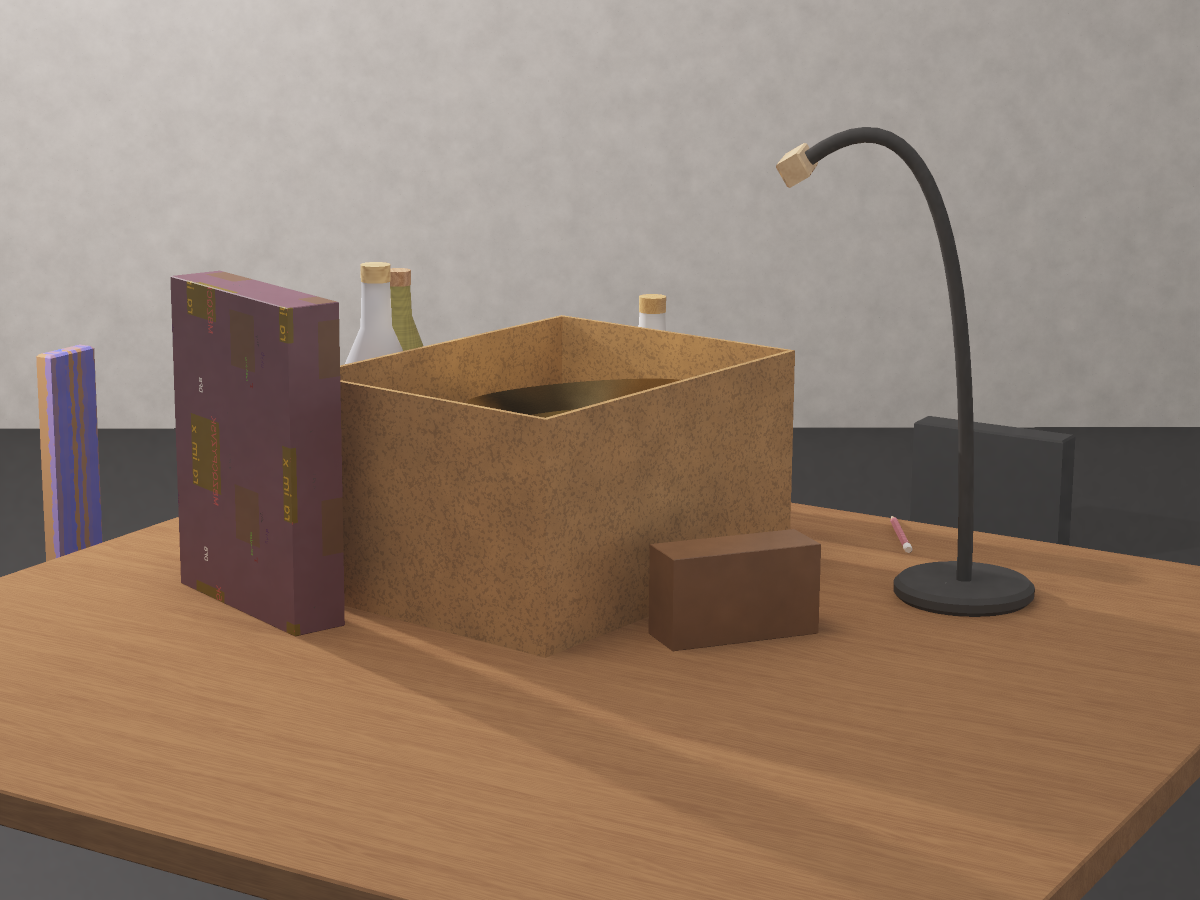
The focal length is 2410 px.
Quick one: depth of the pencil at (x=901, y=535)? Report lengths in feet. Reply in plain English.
I'd estimate 8.3 ft.
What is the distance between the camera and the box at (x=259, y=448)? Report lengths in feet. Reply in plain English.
That's 7.3 ft.
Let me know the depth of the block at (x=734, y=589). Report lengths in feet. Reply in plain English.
Looks like 7.2 ft.
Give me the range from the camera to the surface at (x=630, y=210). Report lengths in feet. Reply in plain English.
Maybe 18.7 ft.
